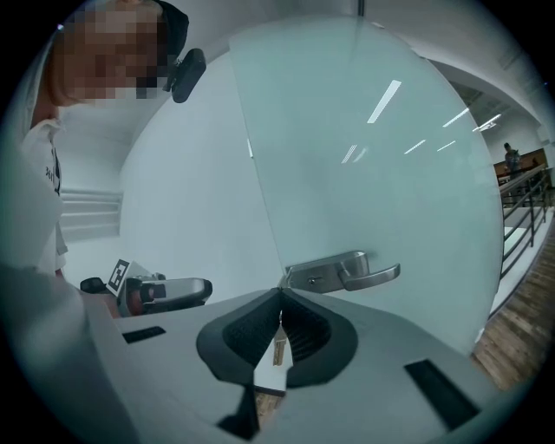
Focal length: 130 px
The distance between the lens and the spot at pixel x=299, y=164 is 29.8 centimetres.
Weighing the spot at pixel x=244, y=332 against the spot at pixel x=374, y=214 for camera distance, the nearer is the spot at pixel x=244, y=332.
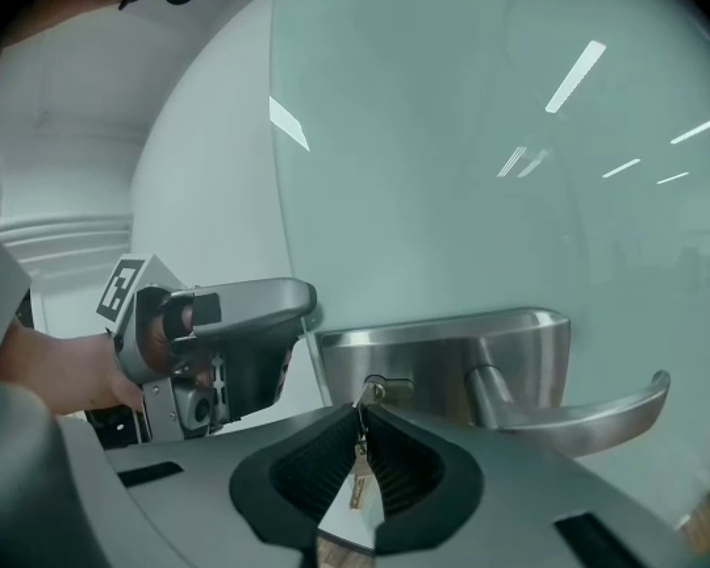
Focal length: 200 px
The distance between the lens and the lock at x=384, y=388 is 13.1 centimetres.
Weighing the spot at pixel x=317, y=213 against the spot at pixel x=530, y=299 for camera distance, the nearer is the spot at pixel x=530, y=299.
